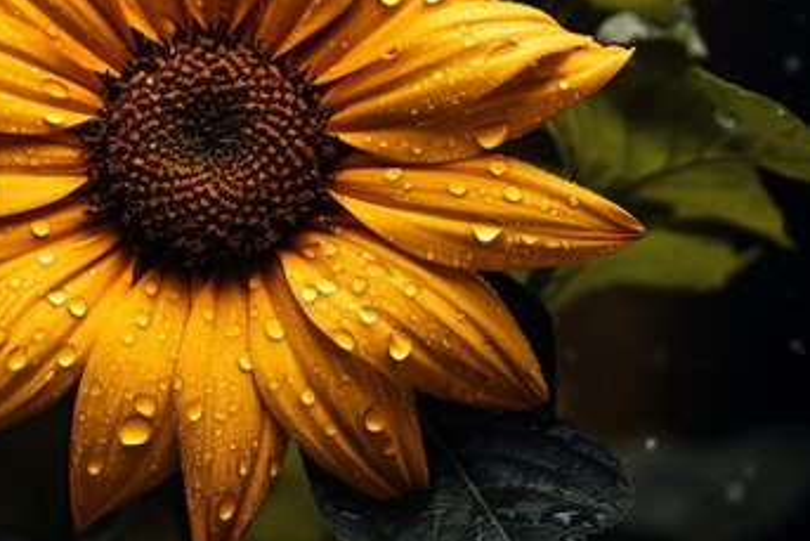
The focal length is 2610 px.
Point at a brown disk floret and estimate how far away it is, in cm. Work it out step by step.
Pixel: (208, 152)
Edge pixels: (88, 147), (336, 157)
Size in the image = √((336 - 88)² + (157 - 147)²) = 248 px
Actual size ≈ 3.9 cm
Distance from the camera = focal length × actual size / size in the image = 2610 × 3.9 / 248 = 41.0 cm
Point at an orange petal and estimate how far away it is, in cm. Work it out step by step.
Pixel: (482, 213)
Edge pixels: (331, 192), (641, 232)
Size in the image = √((641 - 331)² + (232 - 192)²) = 313 px
Actual size ≈ 4.6 cm
Distance from the camera = focal length × actual size / size in the image = 2610 × 4.6 / 313 = 38.4 cm
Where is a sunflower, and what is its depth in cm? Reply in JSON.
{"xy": [208, 157], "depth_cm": 41.6}
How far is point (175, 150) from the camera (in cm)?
41.6
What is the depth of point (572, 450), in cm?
40.3
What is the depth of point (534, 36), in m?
0.386
